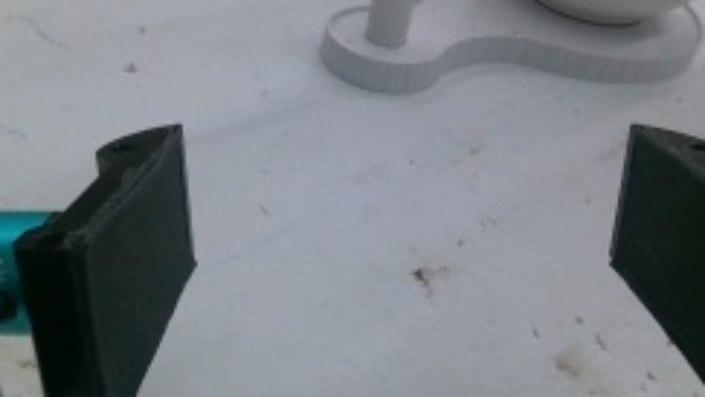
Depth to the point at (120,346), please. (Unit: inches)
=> about 3.0 inches
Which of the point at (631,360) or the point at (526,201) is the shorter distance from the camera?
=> the point at (631,360)
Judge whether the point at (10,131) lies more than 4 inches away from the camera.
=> yes
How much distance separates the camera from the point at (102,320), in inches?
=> about 2.8 inches
